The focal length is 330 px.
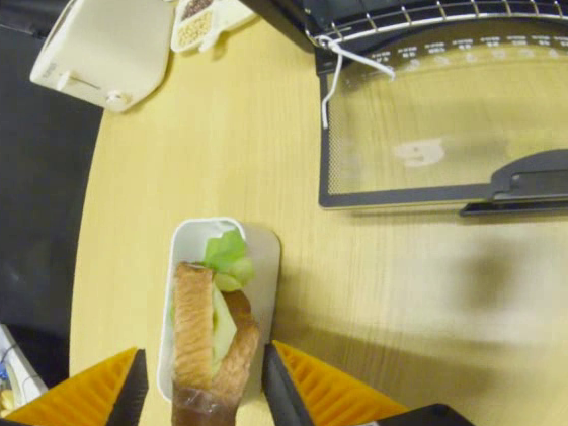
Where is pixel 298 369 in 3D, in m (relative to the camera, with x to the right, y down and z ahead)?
(0.009, 0.072, 0.118)

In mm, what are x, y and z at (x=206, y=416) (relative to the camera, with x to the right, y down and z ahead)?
(-26, 97, 107)

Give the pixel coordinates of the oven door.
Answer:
(489, 118)

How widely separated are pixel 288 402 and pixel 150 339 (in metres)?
0.25

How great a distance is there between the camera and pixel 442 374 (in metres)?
0.15

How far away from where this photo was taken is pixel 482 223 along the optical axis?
0.17 meters

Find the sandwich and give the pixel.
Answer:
[208,340]

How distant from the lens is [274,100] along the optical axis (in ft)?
0.89

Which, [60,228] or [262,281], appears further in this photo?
[60,228]

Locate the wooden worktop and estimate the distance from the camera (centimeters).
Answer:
(195,148), 31.4 centimeters

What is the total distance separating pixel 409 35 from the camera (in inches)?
7.35

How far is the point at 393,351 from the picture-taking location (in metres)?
0.17

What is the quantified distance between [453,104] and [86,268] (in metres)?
0.47

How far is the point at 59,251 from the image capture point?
82.8 cm

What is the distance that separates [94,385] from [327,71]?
10.19 inches

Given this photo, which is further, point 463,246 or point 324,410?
point 463,246

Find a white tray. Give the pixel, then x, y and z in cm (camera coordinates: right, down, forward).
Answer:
(261, 259), at (-1.4, 3.5, 21.2)

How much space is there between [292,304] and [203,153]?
185mm

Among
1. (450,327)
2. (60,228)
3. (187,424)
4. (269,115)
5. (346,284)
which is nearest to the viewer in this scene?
(187,424)

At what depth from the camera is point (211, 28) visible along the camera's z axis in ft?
1.05

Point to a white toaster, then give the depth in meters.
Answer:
[104, 41], 0.270 meters

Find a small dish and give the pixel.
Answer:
(195, 16)

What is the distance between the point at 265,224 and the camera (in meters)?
0.25
